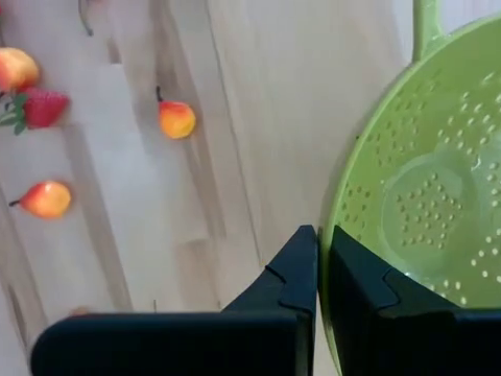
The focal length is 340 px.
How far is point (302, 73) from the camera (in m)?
0.190
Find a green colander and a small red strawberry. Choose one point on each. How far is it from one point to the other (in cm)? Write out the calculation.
Green colander: pixel (481, 197), depth ≈ 16.3 cm
Small red strawberry: pixel (34, 111), depth ≈ 26.5 cm
Gap in the image plane ≈ 30.0 cm
Depth gap = 26.5 - 16.3 = 10.2 cm
Straight-line distance = √(gap in the image plane² + depth gap²) = √(30.0² + 10.2²) = 31.7 cm
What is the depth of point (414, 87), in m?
0.121
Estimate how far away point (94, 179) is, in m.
0.303
